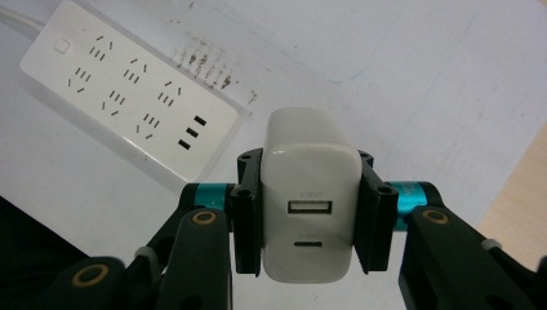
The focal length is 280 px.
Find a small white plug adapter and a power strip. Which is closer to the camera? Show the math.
Small white plug adapter: at (310, 165), depth ≈ 8.5 cm
Power strip: at (89, 63), depth ≈ 27.3 cm
Comparison: 8.5 < 27.3
Answer: small white plug adapter
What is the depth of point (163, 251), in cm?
7.2
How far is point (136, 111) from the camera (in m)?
0.275
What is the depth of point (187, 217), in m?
0.071
